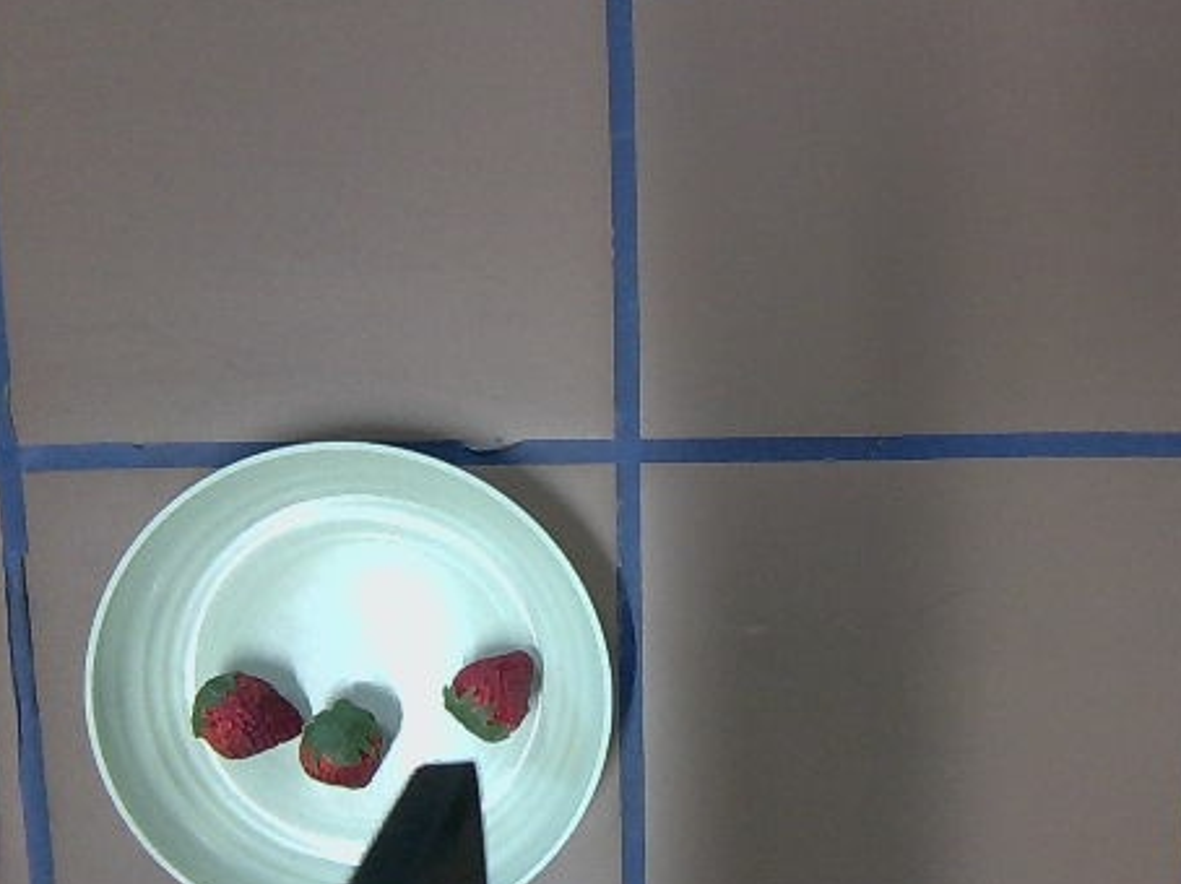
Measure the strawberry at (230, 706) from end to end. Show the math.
Physical span ≈ 3.5 cm
Opposite edges: (206, 682), (273, 748)
Span in pixels = √((273 - 206)² + (748 - 682)²) = 94 px
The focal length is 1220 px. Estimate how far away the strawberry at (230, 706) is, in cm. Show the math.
Distance from the camera = focal length × physical span / span in pixels = 1220 × 3.5 / 94 = 45.4 cm
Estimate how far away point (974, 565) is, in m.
0.489
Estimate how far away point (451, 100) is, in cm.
45.5
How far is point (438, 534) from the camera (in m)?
0.468
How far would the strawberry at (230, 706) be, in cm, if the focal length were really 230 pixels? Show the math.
Distance from the camera = focal length × physical span / span in pixels = 230 × 3.5 / 94 = 8.6 cm
